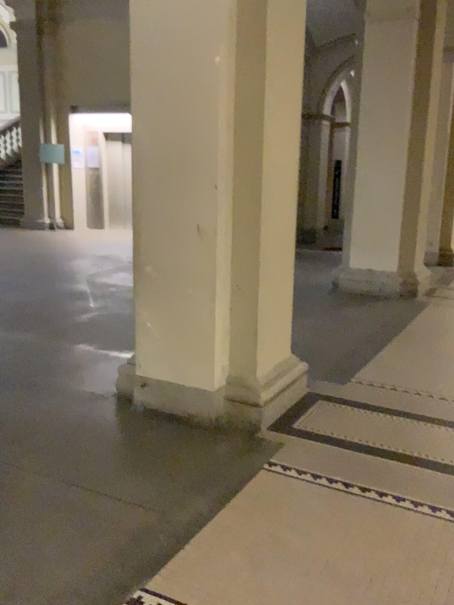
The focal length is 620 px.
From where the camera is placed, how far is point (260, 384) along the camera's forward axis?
378 cm

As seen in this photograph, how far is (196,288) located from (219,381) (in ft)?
1.89

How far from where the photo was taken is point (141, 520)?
2666mm

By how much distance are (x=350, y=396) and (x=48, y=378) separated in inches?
81.4

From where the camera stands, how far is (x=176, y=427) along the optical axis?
12.0 ft

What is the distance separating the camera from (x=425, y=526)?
2637mm

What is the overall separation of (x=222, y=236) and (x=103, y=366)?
64.1 inches

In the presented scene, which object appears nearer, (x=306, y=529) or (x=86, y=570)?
(x=86, y=570)

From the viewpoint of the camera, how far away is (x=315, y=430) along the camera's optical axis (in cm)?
360

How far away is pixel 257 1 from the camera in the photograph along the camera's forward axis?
3.33 meters

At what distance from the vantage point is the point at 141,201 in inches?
142

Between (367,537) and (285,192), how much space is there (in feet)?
6.47

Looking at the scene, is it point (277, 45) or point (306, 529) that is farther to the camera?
point (277, 45)

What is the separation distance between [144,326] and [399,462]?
1.66 m

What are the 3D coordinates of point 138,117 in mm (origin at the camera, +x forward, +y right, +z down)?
(3470, -496, -1035)

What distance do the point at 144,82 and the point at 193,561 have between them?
2455mm

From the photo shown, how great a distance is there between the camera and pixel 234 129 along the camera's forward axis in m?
3.44

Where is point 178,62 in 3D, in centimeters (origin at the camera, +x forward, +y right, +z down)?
(329, -26, -127)

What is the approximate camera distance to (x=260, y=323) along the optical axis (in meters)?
3.79

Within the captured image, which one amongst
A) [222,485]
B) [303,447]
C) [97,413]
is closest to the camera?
[222,485]

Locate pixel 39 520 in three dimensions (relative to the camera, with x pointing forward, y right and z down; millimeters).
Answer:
(2660, -798, 929)

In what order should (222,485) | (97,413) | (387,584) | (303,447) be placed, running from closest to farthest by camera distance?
(387,584), (222,485), (303,447), (97,413)

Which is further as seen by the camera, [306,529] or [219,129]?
[219,129]
